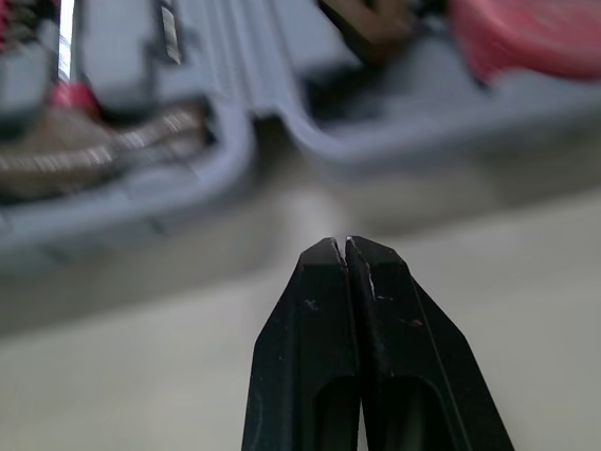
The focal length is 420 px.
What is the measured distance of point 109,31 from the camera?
0.393 feet

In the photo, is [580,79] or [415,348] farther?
[580,79]

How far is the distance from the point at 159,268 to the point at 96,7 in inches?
3.30

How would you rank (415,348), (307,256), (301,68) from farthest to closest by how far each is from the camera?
(301,68)
(307,256)
(415,348)

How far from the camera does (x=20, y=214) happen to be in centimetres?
9.6

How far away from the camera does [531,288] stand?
0.313 feet

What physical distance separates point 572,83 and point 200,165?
0.302 ft

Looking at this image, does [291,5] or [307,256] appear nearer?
[307,256]

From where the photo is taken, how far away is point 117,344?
0.322 ft

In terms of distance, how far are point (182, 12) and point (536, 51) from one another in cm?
9.6

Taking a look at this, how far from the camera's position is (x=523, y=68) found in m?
0.100

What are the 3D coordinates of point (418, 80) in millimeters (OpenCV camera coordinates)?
(31, -38, 109)

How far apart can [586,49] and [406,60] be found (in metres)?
0.042

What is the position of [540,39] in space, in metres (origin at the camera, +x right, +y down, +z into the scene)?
(0.057, -0.044, 0.097)

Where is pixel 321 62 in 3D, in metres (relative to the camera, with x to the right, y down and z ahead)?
(0.005, -0.043, 0.108)

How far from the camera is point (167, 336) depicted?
9.8cm

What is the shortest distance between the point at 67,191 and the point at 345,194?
0.068 meters

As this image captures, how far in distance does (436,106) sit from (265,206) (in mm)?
50

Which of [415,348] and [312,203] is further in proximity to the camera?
[312,203]

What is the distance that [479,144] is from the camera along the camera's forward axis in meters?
0.104

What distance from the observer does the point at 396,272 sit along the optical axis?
75 millimetres

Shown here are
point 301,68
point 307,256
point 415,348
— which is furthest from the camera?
point 301,68

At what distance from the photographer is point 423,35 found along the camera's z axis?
0.383 ft
